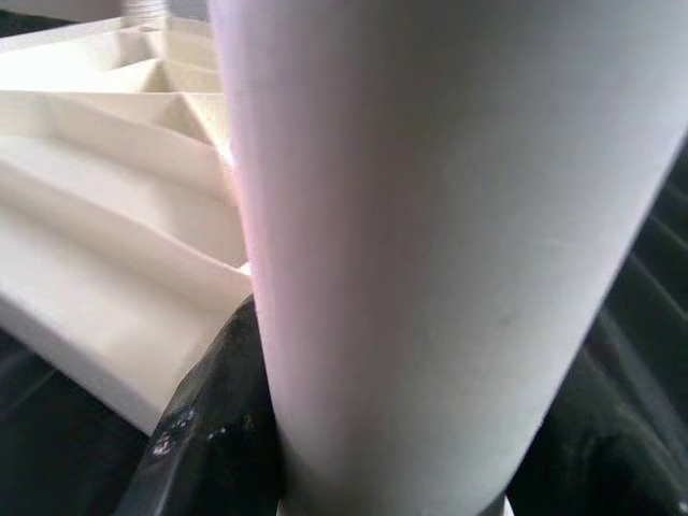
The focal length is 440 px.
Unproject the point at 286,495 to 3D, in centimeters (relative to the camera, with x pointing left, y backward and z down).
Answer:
(0.9, -6.6, 3.7)

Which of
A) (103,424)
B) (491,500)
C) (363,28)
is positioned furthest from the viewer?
(103,424)

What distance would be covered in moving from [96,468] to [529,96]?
0.163m

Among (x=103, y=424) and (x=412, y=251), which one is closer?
(x=412, y=251)

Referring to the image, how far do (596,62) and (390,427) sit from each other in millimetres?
44

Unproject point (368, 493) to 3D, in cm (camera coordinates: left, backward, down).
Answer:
(-0.3, -5.7, 3.2)

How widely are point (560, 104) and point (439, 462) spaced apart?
4.3cm

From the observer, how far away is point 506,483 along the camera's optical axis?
0.061m

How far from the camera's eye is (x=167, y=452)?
5.5 centimetres

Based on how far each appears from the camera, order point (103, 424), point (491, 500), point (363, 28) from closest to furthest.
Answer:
point (363, 28)
point (491, 500)
point (103, 424)

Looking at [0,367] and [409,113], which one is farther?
[0,367]

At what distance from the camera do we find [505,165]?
0.142 feet

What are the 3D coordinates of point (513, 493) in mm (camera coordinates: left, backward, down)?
(-24, -62, 35)

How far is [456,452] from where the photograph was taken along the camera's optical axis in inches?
2.08

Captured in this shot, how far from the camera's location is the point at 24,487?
0.136 meters

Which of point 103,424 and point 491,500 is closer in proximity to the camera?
point 491,500

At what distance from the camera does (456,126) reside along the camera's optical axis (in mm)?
41

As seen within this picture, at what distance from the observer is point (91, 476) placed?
138mm

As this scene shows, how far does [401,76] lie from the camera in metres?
0.040

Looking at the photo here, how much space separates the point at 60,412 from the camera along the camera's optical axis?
155 millimetres

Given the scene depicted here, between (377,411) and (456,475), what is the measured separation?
1.4cm

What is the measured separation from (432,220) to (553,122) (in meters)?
0.015
